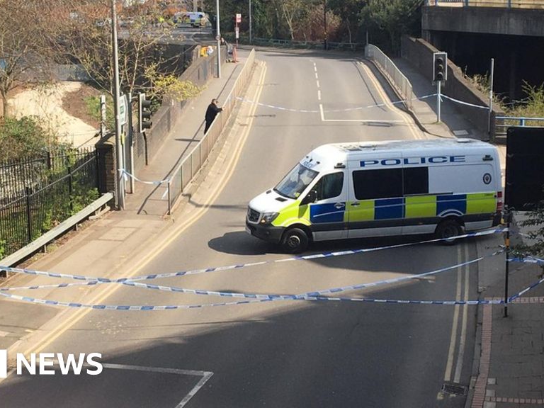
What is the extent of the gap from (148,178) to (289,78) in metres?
23.8

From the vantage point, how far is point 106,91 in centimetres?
3969

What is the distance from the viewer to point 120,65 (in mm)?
38859

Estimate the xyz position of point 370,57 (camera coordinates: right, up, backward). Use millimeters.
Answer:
(6738, 9979, -57281)

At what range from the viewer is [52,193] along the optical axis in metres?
19.8

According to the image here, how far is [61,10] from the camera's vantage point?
26.8 metres

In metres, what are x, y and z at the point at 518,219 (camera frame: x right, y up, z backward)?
(5.87, -0.38, -20.11)

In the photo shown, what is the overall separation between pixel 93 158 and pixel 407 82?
20.1 metres

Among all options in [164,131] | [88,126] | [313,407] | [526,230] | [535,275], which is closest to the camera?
[313,407]

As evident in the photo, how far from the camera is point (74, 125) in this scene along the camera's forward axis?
48.0 meters

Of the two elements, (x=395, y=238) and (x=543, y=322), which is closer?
(x=543, y=322)

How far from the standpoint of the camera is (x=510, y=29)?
40030 mm

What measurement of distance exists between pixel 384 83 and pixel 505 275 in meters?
30.1

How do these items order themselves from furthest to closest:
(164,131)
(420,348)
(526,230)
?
(164,131)
(526,230)
(420,348)

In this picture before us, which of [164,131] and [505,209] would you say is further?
[164,131]

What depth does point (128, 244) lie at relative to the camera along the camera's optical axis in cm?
1901

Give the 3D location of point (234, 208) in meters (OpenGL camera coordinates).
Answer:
(-1.02, -0.12, -22.55)

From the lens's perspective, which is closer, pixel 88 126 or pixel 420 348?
pixel 420 348

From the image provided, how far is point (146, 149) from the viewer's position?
85.9ft

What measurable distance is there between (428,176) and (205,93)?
70.8ft

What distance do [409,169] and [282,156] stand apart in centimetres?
1041

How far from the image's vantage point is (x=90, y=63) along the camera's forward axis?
111ft

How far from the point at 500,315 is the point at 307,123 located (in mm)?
20353
